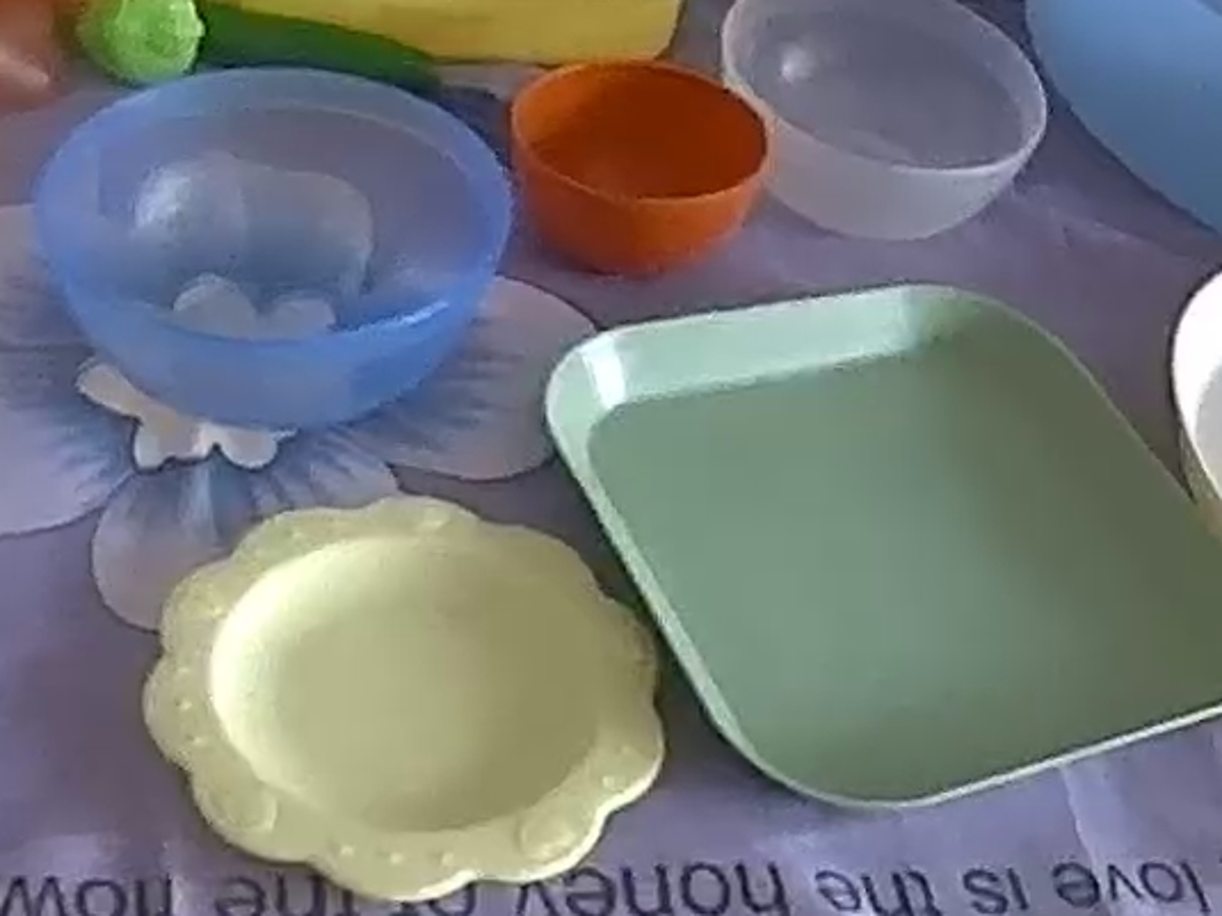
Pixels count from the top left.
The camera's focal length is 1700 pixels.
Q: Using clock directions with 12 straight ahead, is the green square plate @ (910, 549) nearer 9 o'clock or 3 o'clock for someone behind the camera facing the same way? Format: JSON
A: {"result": "3 o'clock"}
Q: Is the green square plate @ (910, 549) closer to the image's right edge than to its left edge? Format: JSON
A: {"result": "yes"}
